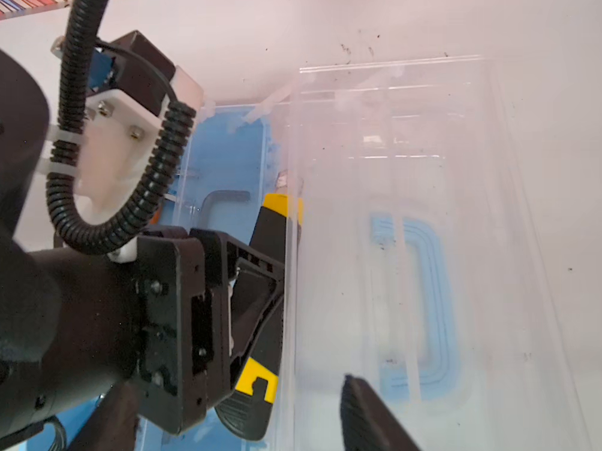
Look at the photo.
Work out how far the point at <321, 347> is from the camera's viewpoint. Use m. The point at <321, 347> sits about 0.338 m away.
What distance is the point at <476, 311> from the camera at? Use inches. About 13.5 in from the camera.
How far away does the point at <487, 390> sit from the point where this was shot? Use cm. Roughly 32.4 cm.
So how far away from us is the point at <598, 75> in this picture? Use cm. 41.1 cm from the camera.
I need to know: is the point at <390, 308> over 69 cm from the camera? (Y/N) N
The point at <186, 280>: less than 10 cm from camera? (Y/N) N
